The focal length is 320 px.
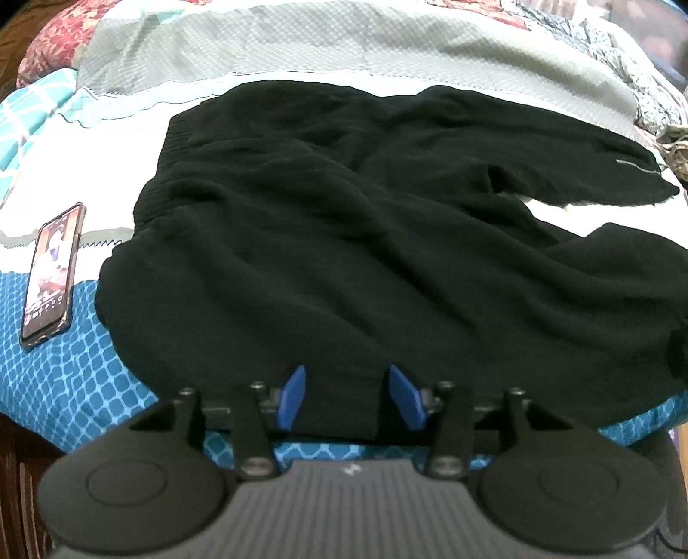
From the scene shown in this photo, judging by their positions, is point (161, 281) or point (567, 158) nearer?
point (161, 281)

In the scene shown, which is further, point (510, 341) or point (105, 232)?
point (105, 232)

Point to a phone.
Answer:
(49, 267)

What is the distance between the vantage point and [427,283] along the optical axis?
19.1 centimetres

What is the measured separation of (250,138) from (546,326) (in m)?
0.286

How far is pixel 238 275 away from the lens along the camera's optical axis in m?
0.174

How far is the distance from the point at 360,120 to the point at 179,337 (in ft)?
0.879

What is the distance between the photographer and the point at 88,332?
0.176m

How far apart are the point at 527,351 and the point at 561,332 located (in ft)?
0.112

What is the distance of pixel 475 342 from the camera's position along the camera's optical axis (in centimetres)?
17.4

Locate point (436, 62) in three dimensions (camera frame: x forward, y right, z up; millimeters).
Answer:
(452, 149, 422)

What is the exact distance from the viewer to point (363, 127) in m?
0.291

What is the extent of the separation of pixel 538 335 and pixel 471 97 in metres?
0.336

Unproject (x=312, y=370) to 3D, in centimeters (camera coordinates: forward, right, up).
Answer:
(15.4, -2.0, -3.5)

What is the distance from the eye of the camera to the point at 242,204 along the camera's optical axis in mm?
215

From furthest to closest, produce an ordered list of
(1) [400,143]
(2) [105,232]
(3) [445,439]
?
(1) [400,143] > (2) [105,232] > (3) [445,439]

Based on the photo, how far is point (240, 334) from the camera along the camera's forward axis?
160 millimetres

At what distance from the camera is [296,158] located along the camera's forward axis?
235mm
